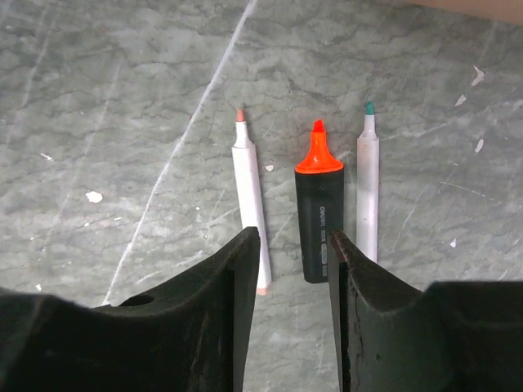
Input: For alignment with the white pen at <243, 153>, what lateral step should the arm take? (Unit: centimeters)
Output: 2.9 centimeters to the left or so.
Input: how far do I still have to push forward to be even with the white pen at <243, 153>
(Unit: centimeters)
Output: I'd say 5.8 centimeters.
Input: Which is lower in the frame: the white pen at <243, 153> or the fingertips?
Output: In the frame, the fingertips appear lower than the white pen at <243, 153>.
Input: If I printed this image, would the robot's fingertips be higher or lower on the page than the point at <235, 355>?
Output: The robot's fingertips are higher in the image.
